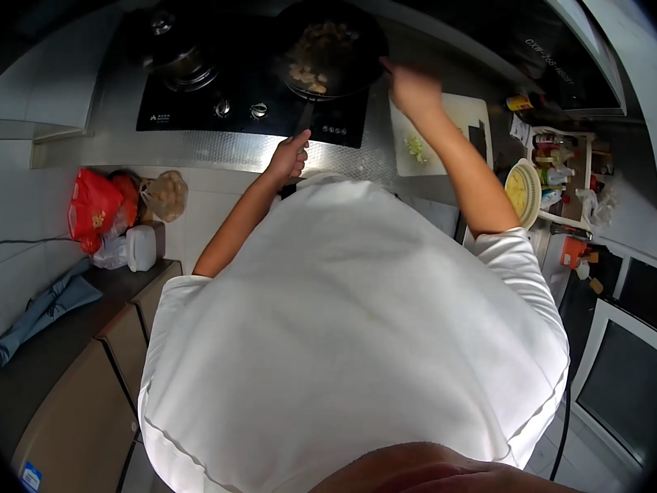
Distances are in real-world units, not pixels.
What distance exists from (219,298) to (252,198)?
0.242 meters

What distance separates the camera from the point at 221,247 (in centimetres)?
41.3

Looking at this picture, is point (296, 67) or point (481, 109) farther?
point (481, 109)

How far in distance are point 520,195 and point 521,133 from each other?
27.8cm

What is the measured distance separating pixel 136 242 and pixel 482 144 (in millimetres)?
1643

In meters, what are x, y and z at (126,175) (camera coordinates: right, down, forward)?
(-1.096, -0.381, 1.007)

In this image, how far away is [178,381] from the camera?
0.184 metres

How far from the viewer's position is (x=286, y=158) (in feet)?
1.579

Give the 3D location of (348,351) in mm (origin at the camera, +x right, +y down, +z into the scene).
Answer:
(17, 89, 202)

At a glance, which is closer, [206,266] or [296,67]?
[206,266]

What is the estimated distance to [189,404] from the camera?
0.168 m

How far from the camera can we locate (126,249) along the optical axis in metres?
1.066

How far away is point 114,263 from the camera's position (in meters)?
1.031

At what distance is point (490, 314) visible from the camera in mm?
206

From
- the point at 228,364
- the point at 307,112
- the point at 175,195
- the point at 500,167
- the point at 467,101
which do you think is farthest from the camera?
the point at 175,195

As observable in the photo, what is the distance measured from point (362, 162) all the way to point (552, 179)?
0.816 m

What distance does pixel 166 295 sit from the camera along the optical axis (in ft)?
1.116

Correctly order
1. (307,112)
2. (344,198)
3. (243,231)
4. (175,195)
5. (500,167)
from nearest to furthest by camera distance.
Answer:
1. (344,198)
2. (243,231)
3. (307,112)
4. (500,167)
5. (175,195)

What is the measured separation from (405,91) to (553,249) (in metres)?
1.046

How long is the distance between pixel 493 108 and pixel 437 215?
55.9 centimetres

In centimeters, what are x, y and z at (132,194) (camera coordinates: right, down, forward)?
(-104.4, -27.0, 102.8)

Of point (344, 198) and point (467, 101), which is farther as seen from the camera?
point (467, 101)

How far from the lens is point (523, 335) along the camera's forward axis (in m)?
0.180
